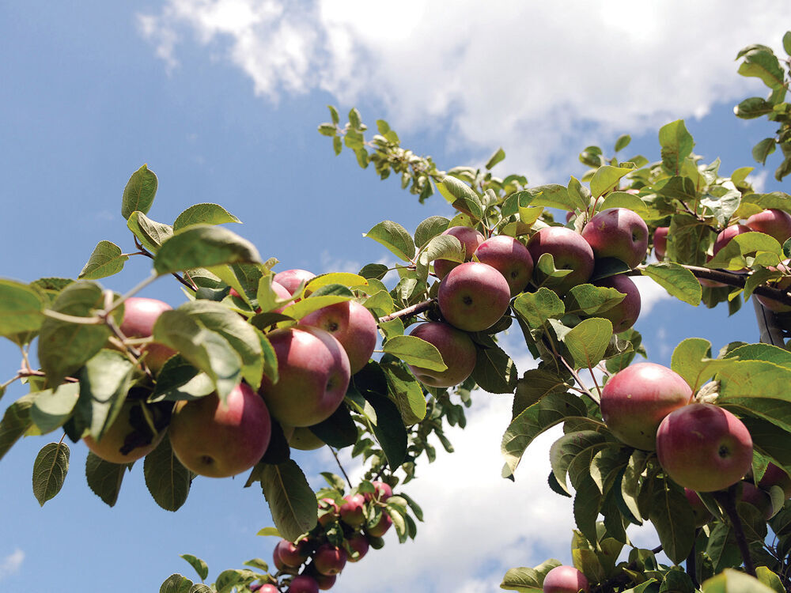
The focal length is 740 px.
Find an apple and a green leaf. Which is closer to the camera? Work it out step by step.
Apple: pixel (221, 432), depth ~ 53.5 cm
Green leaf: pixel (203, 250), depth ~ 48.1 cm
Depths: 48.1 < 53.5
Answer: green leaf
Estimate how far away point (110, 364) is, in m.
0.495
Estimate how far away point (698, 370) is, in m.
0.694
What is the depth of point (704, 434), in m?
0.631
